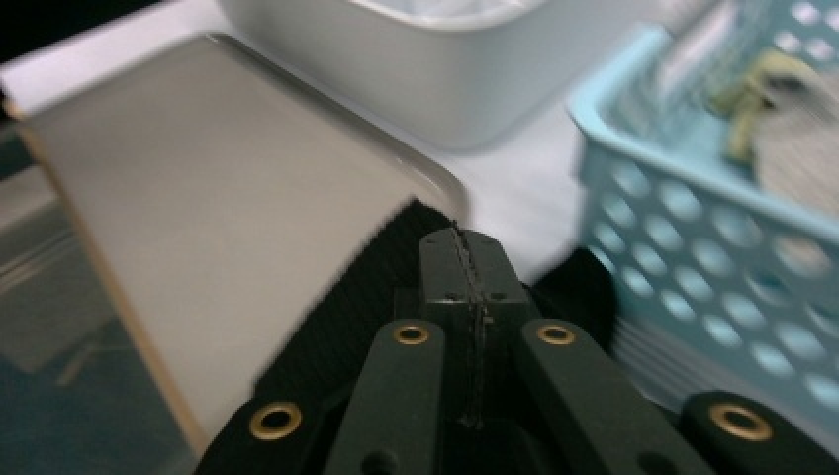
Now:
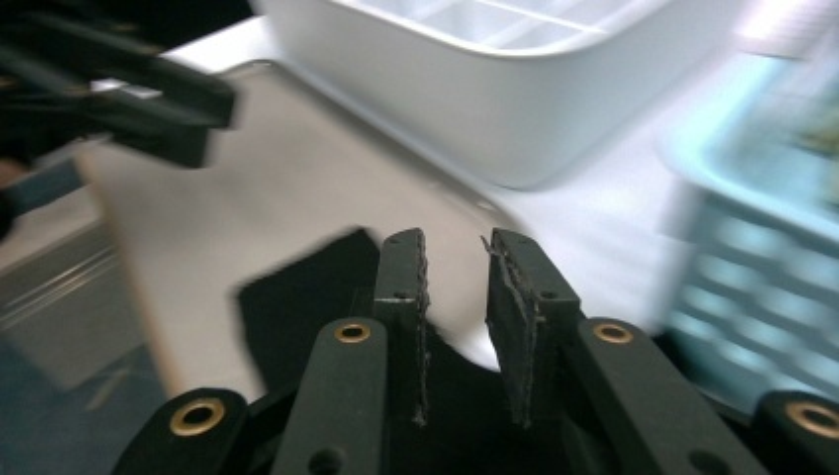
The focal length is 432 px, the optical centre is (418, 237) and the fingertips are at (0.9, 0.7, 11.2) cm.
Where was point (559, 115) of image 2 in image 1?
[489, 84]
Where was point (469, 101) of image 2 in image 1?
[409, 71]
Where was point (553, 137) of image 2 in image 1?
[485, 104]
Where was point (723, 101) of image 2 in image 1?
[621, 66]
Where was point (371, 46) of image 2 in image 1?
[316, 18]
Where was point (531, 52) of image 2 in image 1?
[460, 25]
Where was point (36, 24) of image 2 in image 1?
out of view
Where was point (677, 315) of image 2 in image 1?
[588, 247]
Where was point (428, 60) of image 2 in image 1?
[370, 32]
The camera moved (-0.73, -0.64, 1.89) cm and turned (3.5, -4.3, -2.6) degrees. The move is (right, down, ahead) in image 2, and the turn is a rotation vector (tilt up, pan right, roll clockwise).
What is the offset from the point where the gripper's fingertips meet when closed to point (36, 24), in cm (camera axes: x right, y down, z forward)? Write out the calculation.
Same point in image 1: out of view, so can't triangulate
Depth by eye ≈ 18.5 cm
Right of the camera ≈ -16.5 cm
Down from the camera ≈ -9.2 cm
From the fingertips = (right, down, depth) − fingertips = (-16.5, -9.2, 18.5) − (0.9, 0.7, 11.2) = (-17.4, -9.9, 7.3) cm
Would the fingertips close on that exact spot? no
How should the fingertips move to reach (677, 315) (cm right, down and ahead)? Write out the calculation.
Same point in image 1: (588, 247)
Lens distortion: small
With the camera's turn undone = (588, 247) rotated by (-3.5, 4.3, 2.6) degrees = (626, 283)
Shift in x = 626 − 677 = -51 px
Pixels from centre = 626 − 418 = 208 px
Depth = (focal length × move right − pixels from centre × move ahead) / shift = (432 × (-0.73) − 208 × 1.89) / (-51) = (-315.36 − 393.12) / (-51) = -708.48 / (-51) = 13.9 cm
Right of the camera = (x − centre x) × depth / focal length = (677 − 418) × 13.9 / 432 = 8.3 cm
Down from the camera = (y − centre y) × depth / focal length = (315 − 237) × 13.9 / 432 = 2.5 cm
From the fingertips = (right, down, depth) − fingertips = (8.3, 2.5, 13.9) − (0.9, 0.7, 11.2) = (7.4, 1.8, 2.7) cm
Would the fingertips close on that exact spot? no
